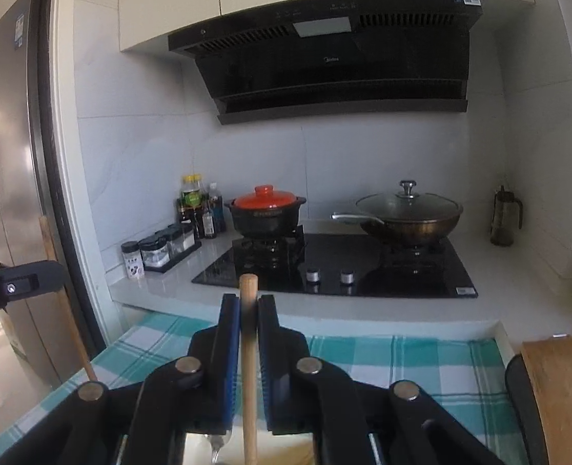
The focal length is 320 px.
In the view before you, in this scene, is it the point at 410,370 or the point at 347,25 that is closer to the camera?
the point at 410,370

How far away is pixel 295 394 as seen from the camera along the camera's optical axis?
74mm

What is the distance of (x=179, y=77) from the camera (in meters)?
1.126

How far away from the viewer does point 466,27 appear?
649 mm

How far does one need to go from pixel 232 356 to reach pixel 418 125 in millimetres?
1107

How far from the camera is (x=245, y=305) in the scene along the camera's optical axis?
0.119 m

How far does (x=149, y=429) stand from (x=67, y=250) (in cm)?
90.4

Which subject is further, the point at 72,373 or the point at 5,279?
the point at 72,373

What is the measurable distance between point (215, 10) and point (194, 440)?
935 mm

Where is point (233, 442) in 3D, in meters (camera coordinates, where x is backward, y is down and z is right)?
(-0.310, 0.250, -0.054)

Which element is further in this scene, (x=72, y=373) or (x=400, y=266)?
(x=72, y=373)

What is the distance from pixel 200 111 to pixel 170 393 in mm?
1283

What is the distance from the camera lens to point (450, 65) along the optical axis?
2.504 ft

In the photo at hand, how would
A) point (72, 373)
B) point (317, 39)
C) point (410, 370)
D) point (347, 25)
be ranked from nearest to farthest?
point (410, 370), point (347, 25), point (317, 39), point (72, 373)

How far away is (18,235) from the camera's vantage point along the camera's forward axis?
0.861 m

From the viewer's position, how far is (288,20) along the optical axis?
2.217 ft

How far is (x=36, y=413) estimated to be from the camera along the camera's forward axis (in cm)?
38.7

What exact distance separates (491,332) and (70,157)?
1097 millimetres

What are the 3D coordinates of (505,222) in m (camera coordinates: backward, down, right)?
(-0.881, -0.025, 0.752)

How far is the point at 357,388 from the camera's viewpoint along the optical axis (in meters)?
0.072

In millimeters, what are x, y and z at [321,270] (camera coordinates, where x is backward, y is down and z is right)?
(-866, 105, 98)

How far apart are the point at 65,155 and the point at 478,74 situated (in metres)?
1.337

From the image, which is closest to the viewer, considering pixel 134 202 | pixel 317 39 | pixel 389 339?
pixel 389 339
